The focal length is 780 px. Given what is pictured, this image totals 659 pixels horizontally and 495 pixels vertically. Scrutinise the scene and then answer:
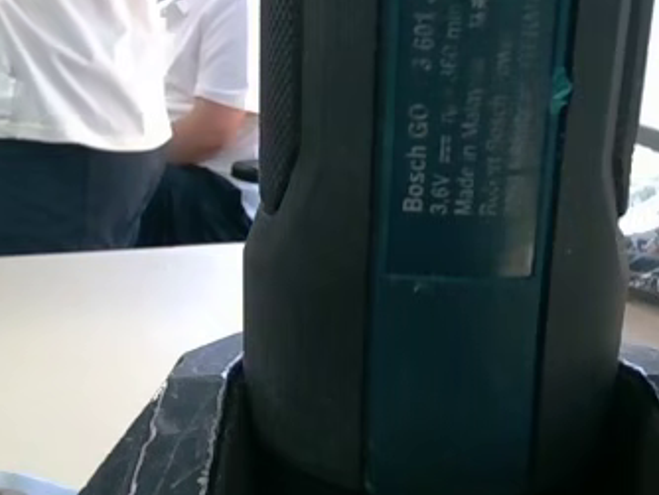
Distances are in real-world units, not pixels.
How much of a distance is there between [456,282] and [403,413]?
0.040ft

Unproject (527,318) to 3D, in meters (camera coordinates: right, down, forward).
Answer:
(0.016, 0.006, 0.063)

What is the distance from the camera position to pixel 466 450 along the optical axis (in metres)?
0.066

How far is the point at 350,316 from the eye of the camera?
64 mm

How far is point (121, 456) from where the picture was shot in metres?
0.067

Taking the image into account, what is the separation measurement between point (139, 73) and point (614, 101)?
932mm

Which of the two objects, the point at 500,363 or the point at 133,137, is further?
the point at 133,137

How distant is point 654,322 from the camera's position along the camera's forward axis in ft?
1.895

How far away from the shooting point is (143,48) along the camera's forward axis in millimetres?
942

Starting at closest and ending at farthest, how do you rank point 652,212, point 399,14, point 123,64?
point 399,14 → point 652,212 → point 123,64

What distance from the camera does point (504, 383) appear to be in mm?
64

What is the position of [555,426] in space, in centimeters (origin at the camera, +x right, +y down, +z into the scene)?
(2.0, 1.6, 6.7)

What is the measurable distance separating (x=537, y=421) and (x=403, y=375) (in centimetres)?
1.3

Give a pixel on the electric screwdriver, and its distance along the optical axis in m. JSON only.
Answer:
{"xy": [435, 137], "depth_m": 0.060}

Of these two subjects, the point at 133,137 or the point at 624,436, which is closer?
the point at 624,436

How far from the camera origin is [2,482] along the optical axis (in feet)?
0.804

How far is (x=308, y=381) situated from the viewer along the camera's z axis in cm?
6.7
